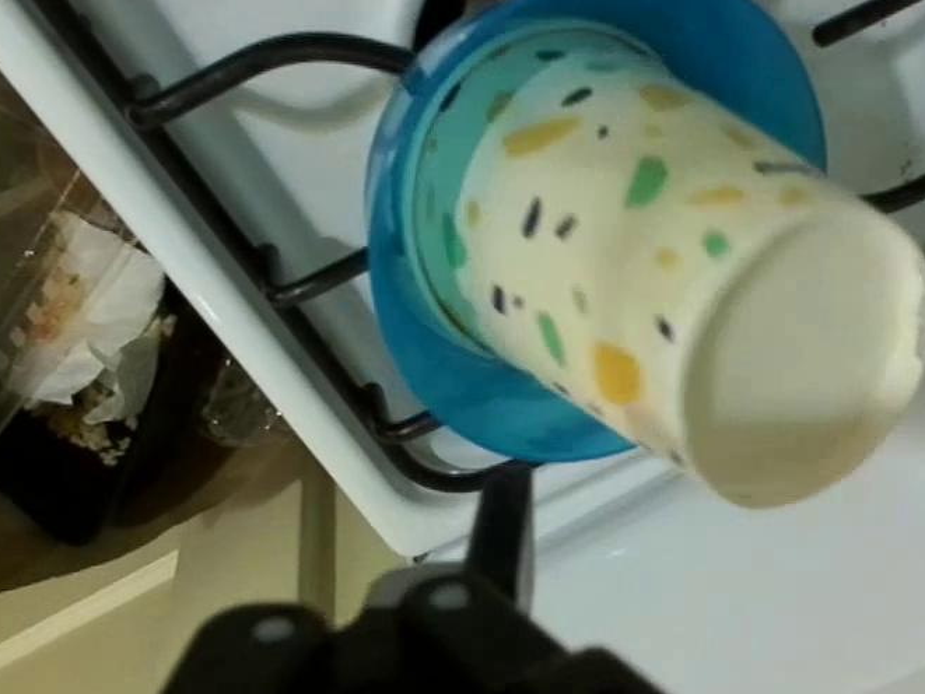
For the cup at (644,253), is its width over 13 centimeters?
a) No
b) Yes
a) No
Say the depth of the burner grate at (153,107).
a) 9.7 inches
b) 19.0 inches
a) 9.7 inches
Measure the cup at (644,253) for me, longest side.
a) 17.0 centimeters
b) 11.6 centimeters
b) 11.6 centimeters
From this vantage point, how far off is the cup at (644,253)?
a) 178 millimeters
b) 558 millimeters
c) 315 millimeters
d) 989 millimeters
a) 178 millimeters
